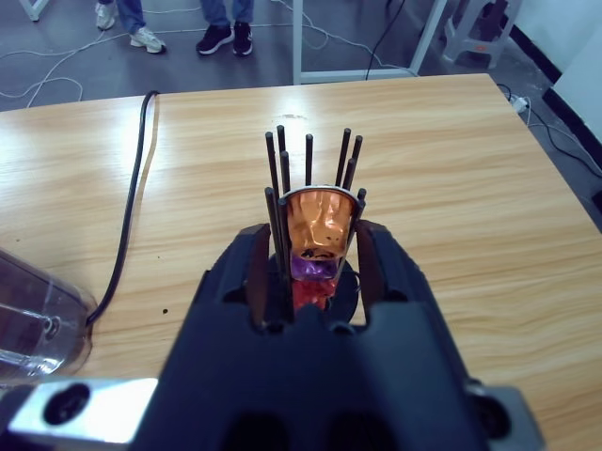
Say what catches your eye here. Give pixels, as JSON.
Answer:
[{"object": "black wire capsule stand", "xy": [309, 158]}]

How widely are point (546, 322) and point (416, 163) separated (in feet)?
0.81

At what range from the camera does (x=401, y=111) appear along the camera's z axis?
446 mm

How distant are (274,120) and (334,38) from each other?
190.2 cm

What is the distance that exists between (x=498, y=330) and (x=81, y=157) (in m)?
0.56

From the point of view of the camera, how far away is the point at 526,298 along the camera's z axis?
31.1 centimetres

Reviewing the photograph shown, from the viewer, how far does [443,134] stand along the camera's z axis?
42.6cm

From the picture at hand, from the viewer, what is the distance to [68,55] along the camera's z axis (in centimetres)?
169.1

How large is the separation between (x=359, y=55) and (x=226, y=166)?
1849 millimetres

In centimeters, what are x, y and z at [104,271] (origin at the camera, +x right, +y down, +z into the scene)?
(-22.3, 3.5, 30.4)

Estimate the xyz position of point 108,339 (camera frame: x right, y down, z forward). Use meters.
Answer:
(-0.197, 0.099, 0.273)

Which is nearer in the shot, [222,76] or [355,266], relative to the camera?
[355,266]

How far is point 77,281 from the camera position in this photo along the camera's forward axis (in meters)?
0.30

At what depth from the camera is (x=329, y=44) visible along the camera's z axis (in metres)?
1.85

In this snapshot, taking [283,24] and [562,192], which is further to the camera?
[283,24]

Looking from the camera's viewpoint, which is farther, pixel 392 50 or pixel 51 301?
pixel 392 50

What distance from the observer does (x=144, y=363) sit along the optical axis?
265 millimetres

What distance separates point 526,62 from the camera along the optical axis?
187.2 cm
